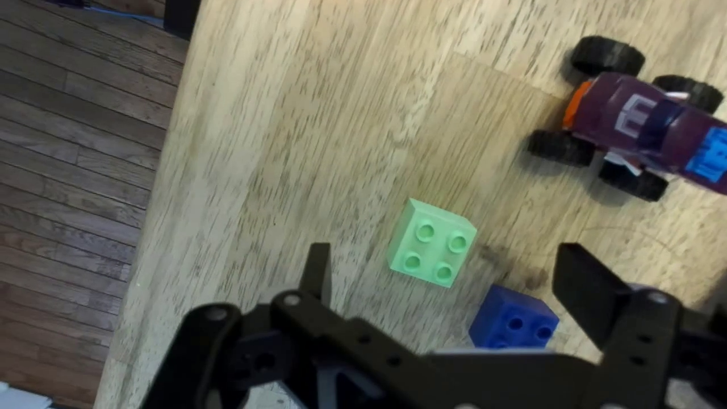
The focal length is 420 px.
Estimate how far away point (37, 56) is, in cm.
101.6
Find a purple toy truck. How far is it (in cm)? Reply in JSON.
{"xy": [642, 121], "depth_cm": 15.6}
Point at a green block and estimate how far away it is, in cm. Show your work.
Pixel: (435, 233)
Opposite edges: (418, 277), (443, 210)
Span in pixels = sqrt((443 - 418)**2 + (277 - 210)**2) = 72 px
Actual span ~ 3.4 cm
Distance = focal length * actual span / span in pixels = 420 * 3.4 / 72 = 19.8 cm
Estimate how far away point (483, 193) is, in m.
0.207
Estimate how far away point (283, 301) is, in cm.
11.3
